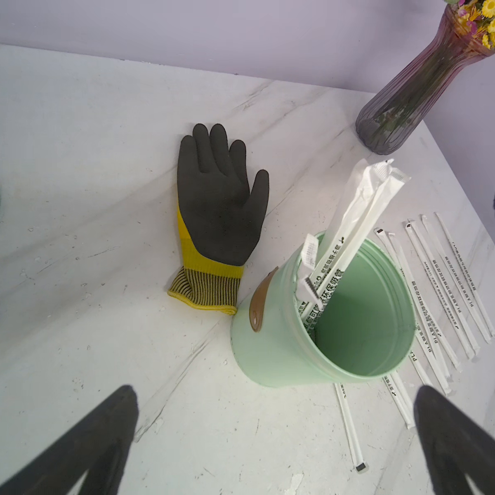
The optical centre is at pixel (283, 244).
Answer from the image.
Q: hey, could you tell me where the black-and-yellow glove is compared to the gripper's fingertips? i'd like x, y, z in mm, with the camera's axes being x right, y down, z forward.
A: (-72, -89, 248)
